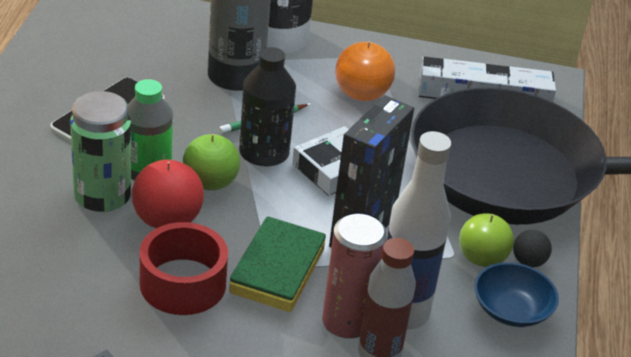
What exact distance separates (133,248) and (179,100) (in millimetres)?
284

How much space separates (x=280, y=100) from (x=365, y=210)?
0.188m

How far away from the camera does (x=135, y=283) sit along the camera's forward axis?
51.79 inches

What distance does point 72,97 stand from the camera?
5.121 ft

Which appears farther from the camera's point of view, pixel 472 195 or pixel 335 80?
pixel 335 80

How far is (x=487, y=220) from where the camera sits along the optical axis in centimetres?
136.2

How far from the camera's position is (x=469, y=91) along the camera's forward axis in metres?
1.576

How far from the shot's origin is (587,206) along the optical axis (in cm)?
267.5

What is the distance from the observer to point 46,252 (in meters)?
1.340

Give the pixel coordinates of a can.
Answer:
(351, 273)

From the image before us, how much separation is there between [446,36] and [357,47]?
423 millimetres

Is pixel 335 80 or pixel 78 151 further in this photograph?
pixel 335 80

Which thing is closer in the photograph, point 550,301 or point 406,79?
point 550,301

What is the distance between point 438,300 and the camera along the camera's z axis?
1337 millimetres

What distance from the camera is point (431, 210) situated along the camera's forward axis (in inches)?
47.41

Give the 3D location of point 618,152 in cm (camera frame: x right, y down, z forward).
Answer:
(70.4, -6.1, 283.9)

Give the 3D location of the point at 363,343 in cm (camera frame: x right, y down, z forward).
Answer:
(4.9, 16.8, 124.9)

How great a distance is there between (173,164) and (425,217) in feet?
1.026
